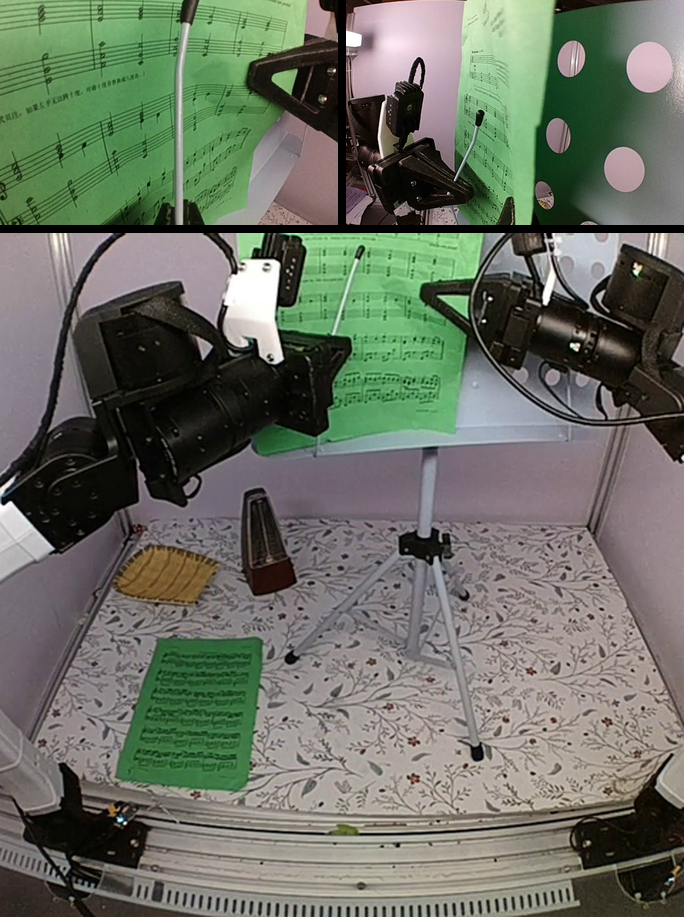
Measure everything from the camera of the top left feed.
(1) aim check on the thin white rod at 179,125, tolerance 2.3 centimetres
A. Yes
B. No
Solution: B.
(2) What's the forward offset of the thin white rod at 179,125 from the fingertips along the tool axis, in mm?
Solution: 8 millimetres.
